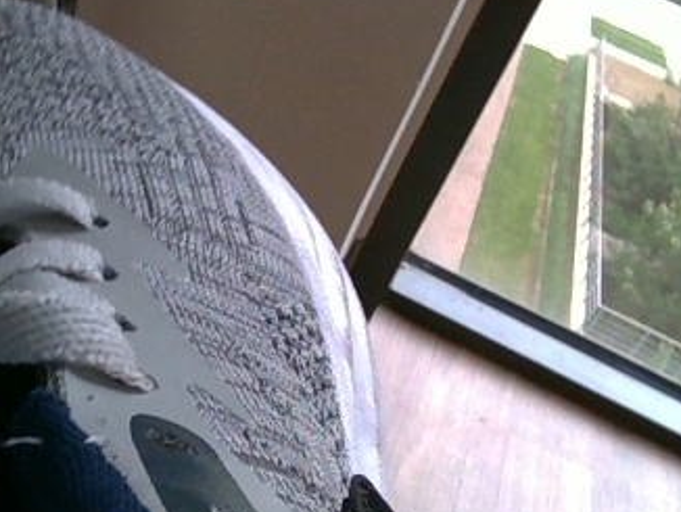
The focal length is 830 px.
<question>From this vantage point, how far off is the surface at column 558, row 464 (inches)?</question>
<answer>39.3 in.</answer>
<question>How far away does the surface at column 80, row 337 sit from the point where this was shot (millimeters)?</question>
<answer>77 mm.</answer>
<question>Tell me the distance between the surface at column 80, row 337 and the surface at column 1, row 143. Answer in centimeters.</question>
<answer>5.7 cm.</answer>
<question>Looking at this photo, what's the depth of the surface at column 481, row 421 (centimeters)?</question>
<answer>100.8 cm.</answer>
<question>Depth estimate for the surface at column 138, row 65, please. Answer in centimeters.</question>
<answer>14.5 cm.</answer>
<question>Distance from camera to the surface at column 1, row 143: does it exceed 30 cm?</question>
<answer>No.</answer>
